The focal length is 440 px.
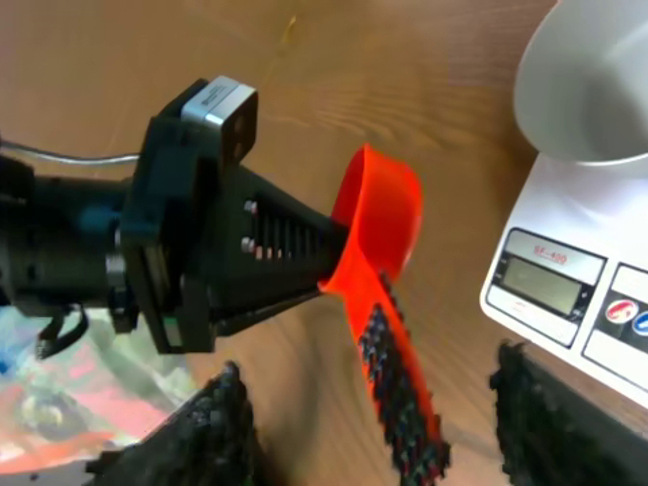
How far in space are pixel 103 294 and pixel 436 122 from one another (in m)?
0.333

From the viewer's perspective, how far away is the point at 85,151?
0.795m

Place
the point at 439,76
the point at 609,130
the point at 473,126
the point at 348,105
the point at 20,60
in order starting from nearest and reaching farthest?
the point at 609,130 → the point at 473,126 → the point at 439,76 → the point at 348,105 → the point at 20,60

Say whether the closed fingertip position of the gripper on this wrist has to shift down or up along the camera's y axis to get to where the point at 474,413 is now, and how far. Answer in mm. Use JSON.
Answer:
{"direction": "down", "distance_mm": 81}

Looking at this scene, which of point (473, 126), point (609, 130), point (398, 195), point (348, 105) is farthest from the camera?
point (348, 105)

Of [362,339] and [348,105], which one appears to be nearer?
[362,339]

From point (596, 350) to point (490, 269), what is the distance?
8.6cm

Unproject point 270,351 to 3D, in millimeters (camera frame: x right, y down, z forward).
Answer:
(-64, 133, 543)

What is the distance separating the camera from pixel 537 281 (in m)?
0.257

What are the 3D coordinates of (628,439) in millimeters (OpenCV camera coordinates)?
(43, 28, 59)

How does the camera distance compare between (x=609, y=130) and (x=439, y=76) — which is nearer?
(x=609, y=130)

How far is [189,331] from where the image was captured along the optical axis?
191 millimetres

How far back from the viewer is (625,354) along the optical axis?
0.683 ft

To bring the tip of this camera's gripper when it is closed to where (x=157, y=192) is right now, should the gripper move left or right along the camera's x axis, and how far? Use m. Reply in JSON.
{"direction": "left", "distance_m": 0.065}

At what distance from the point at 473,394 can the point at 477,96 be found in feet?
0.820

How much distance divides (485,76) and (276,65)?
1.950ft

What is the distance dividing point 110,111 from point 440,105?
24.52 inches

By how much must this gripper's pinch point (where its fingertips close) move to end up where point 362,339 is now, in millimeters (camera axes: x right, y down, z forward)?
(4, -7, 28)

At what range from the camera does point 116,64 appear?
2.546 feet

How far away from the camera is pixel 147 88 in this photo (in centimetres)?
80.7

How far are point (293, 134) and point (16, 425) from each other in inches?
30.92

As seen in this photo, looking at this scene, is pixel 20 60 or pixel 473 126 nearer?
pixel 473 126

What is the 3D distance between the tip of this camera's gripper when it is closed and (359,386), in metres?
0.310

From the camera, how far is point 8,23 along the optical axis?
2.317 ft

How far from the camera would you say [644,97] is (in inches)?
8.42

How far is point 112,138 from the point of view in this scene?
80.5 cm

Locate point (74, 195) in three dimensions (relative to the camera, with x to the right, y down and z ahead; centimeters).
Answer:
(-9.6, -1.9, 17.7)
